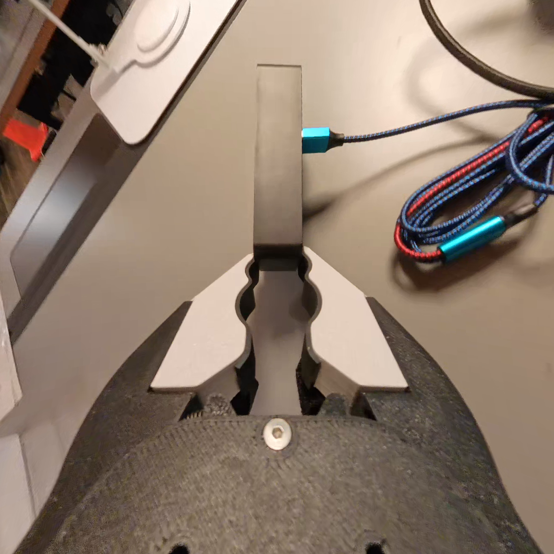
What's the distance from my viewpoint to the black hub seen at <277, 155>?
11.9cm

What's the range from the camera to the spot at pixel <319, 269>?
11.3cm

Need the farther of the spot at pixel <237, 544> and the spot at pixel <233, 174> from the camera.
the spot at pixel <233, 174>

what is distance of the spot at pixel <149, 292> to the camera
21.5cm

